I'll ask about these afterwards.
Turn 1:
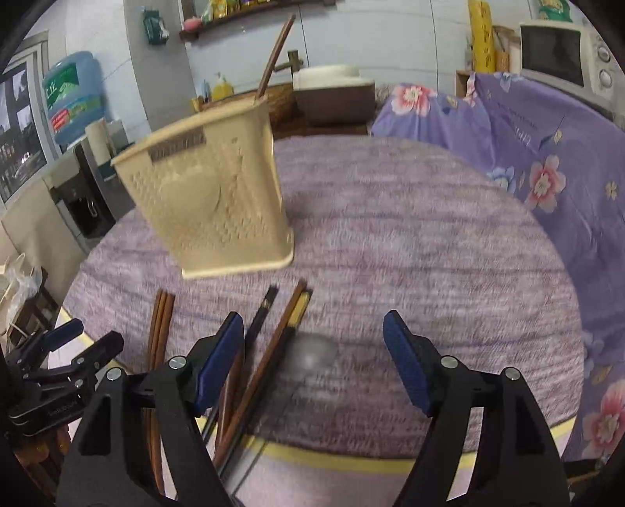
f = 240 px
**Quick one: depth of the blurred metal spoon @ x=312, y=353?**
16.9 centimetres

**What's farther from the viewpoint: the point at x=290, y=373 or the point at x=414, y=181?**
The point at x=414, y=181

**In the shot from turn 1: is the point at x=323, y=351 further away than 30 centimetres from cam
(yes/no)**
No

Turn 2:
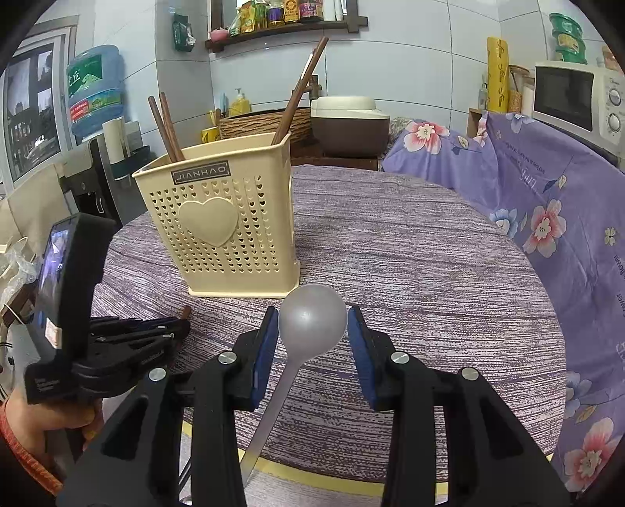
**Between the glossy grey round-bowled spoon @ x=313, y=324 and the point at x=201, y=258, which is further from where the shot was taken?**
The point at x=201, y=258

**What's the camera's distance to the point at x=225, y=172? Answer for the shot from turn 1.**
16.6 centimetres

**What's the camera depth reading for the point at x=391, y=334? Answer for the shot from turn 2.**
20.3 centimetres

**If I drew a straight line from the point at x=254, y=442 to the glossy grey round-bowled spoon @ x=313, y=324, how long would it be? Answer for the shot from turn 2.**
11.1 centimetres

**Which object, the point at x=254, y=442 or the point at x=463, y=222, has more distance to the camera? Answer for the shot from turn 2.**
The point at x=463, y=222

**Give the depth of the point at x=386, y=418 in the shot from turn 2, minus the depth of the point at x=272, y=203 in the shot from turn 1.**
-5.4 centimetres

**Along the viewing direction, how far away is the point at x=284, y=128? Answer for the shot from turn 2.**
18.9 centimetres

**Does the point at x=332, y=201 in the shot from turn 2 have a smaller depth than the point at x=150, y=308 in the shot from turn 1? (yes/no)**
No

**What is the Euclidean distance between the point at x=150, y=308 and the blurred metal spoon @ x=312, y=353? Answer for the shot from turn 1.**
19.0 centimetres

